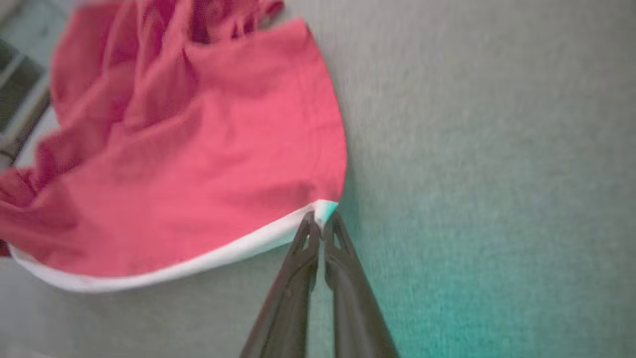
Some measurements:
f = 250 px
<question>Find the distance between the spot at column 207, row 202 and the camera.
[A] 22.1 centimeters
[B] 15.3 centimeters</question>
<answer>[B] 15.3 centimeters</answer>
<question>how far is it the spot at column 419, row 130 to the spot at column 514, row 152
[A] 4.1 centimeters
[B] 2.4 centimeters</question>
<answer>[A] 4.1 centimeters</answer>
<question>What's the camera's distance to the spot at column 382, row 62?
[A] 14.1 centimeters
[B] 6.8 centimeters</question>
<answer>[A] 14.1 centimeters</answer>
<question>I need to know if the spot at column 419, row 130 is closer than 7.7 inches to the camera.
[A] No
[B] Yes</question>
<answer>[B] Yes</answer>
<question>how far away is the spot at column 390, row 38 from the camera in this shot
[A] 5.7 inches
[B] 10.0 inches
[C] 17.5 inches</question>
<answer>[A] 5.7 inches</answer>
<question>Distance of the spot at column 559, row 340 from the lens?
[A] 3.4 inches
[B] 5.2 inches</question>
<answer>[A] 3.4 inches</answer>
